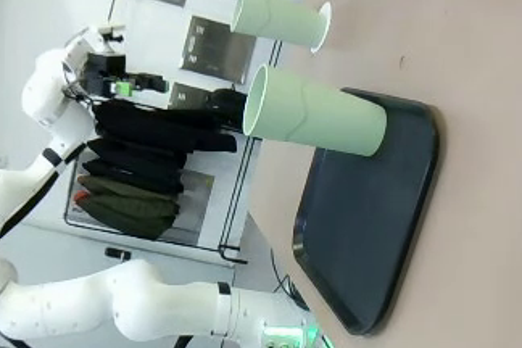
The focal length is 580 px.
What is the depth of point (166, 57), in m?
4.25
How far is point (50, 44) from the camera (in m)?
4.09
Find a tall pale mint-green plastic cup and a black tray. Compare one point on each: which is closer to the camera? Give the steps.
Tall pale mint-green plastic cup: pixel (292, 108), depth ≈ 63.4 cm
Black tray: pixel (360, 213), depth ≈ 70.4 cm
Comparison: 63.4 < 70.4
Closer: tall pale mint-green plastic cup
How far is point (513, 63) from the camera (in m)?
0.46
